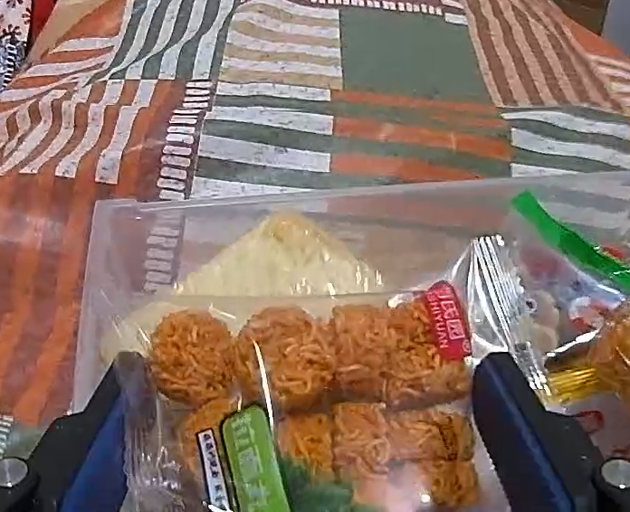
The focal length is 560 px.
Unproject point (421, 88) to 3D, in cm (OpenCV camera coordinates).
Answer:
(7.5, -11.7, 37.3)

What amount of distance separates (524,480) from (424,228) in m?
0.130

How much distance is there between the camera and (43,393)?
0.198 metres

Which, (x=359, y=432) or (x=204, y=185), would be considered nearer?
(x=359, y=432)

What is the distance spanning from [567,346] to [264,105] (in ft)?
0.785

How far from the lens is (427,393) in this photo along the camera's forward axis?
116 millimetres

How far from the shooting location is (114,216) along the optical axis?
0.590ft

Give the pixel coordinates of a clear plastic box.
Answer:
[136,223]

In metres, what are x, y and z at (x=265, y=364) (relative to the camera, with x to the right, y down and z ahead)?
(-0.010, 0.023, 0.116)

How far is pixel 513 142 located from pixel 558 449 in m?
0.293

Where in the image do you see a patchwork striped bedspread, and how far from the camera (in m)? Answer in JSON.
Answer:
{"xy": [362, 61], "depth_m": 0.383}

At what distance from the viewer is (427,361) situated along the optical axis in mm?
119

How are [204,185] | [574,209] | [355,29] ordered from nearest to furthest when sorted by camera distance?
[574,209], [204,185], [355,29]

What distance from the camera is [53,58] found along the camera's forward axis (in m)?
0.411

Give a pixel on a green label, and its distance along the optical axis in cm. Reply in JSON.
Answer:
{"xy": [259, 483], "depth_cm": 10.2}

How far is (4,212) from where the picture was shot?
0.269 m

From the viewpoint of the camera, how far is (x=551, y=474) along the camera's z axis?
2.99 inches

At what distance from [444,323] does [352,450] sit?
3.6cm

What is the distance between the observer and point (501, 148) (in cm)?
33.5

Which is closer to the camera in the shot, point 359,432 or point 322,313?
point 359,432
